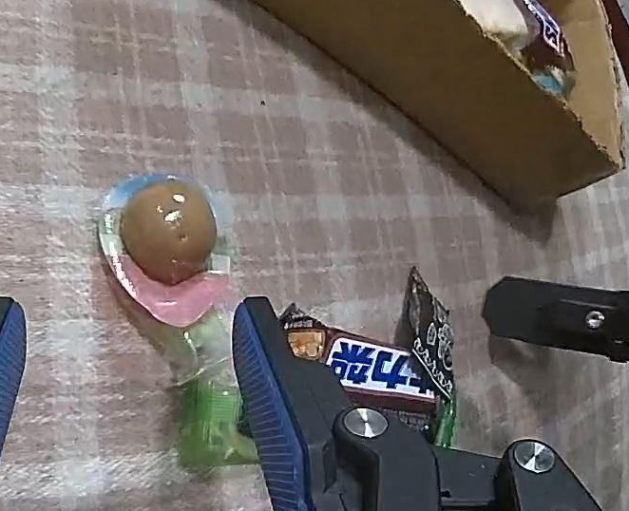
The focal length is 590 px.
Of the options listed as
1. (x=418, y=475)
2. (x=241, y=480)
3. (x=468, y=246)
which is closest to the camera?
(x=418, y=475)

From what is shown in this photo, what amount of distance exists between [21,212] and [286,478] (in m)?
0.10

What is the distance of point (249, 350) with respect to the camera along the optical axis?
0.11m

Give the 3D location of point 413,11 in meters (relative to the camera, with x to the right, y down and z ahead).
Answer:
(0.039, -0.082, 0.192)

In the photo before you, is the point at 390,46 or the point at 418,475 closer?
the point at 418,475

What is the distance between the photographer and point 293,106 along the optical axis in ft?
0.69

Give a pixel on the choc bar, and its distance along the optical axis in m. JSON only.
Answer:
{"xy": [377, 371], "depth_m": 0.186}

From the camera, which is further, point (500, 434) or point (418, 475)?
point (500, 434)

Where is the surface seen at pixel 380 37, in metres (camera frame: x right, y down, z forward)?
(0.028, -0.079, 0.209)

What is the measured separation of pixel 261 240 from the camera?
0.19m

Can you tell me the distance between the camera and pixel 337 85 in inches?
9.01

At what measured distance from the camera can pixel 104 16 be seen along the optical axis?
0.555 ft

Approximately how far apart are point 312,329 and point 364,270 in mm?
45

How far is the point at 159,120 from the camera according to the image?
17.4 cm

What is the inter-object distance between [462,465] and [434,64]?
0.17 meters

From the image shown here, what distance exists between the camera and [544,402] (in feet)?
0.91

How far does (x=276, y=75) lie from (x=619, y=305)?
0.479 feet

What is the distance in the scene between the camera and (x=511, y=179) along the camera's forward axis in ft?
0.88
